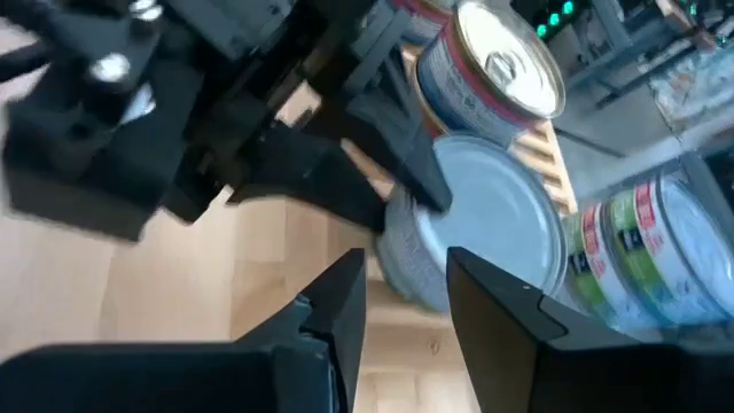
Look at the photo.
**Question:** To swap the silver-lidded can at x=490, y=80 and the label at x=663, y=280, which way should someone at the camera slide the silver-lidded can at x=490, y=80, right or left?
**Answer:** right

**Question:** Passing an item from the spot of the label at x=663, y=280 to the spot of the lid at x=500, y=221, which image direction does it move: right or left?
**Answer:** left

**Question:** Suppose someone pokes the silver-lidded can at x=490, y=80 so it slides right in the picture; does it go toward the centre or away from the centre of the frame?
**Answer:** away from the centre

